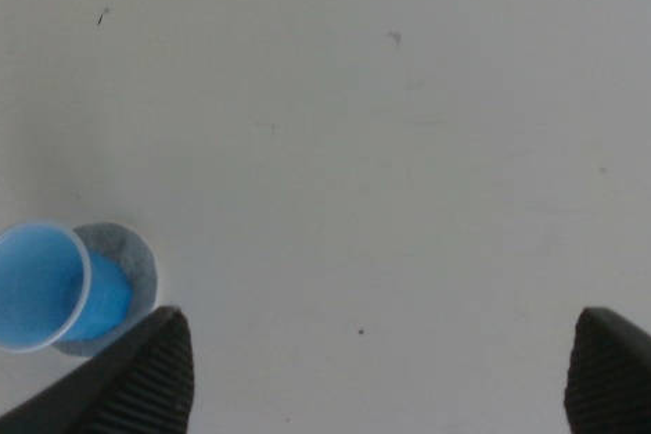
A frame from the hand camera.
Prompt: The distance from the gripper fingertips to the cup at (36, 286) is what?
Response: Approx. 335 mm

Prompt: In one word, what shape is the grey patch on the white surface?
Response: Round

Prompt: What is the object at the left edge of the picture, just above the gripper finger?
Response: It is a blue plastic cup.

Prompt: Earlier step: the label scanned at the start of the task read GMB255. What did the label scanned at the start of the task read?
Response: The label read GMB255.

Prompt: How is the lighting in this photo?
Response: Dim and fairly even

